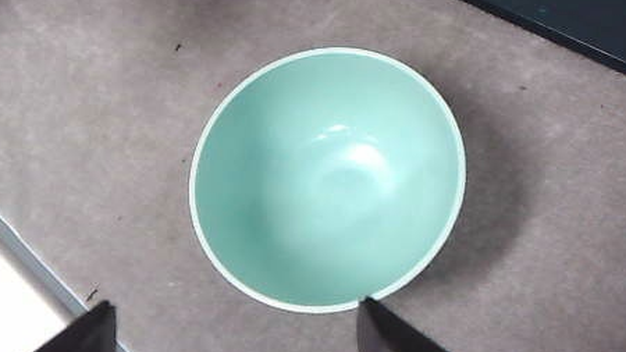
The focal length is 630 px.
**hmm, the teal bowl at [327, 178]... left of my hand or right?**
Right, I think.

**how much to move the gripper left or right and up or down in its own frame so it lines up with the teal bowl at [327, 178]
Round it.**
The gripper should go 5 centimetres right and 5 centimetres down.

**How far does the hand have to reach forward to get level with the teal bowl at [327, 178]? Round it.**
19 centimetres or so.

